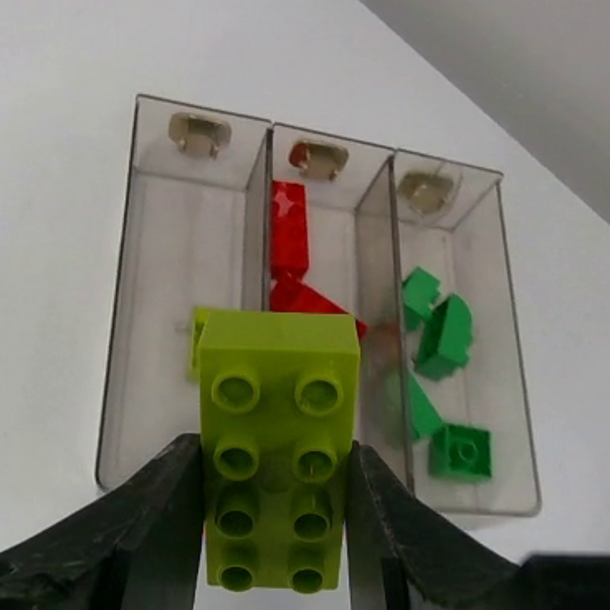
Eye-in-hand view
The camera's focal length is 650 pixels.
If you packed items into a bag while scanning the picture left to right, would the yellow-green lego at x=276, y=371 go in after the green lego at x=450, y=329?
Answer:
No.
Always grabbing the leftmost remaining item in view, which of the red lego at x=288, y=195 or the green lego at x=450, y=329 gets picked second?
Answer:
The green lego.
If a function returns true when its first argument is farther from the camera, does `check(the yellow-green lego at x=276, y=371, the red lego at x=288, y=195)` return true?
Answer:
No.
